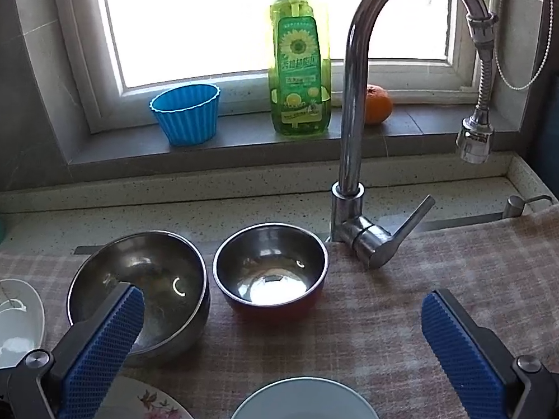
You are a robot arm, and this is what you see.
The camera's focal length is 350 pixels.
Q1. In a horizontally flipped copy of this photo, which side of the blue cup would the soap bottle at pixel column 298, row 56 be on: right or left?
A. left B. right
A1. A.

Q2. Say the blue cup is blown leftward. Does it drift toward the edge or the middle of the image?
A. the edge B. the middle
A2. A.

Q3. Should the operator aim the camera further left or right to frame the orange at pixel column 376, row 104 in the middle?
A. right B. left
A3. A.

